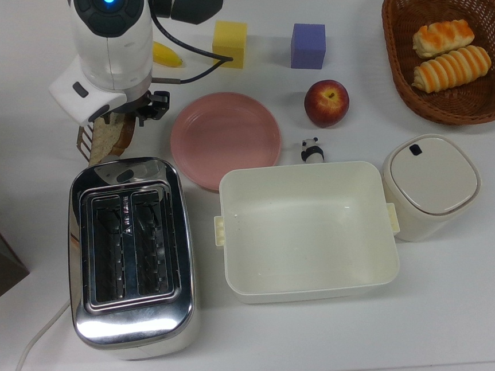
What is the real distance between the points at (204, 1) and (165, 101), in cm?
21.0
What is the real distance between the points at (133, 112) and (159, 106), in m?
0.040
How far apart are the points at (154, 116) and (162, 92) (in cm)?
5.3
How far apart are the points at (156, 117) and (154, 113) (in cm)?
0.9
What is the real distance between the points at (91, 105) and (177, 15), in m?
0.153
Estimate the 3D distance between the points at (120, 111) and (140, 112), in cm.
6.5
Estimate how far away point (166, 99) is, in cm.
76.7
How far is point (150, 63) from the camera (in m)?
0.628
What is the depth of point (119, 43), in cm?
52.3
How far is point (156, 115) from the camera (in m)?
0.801
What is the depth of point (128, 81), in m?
0.613
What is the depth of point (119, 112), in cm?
71.6
